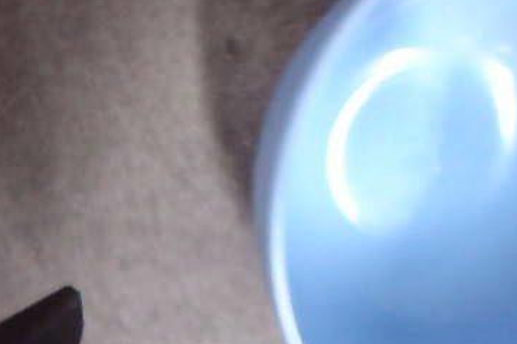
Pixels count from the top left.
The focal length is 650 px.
Operator: How far past the fingertips, in the pointing direction, is the blue bowl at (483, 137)? Tell me briefly.
Robot: Roughly 0.101 m ahead of the tips.
Operator: am I lined up on the blue bowl to within 0.036 m
True or false?
Robot: false
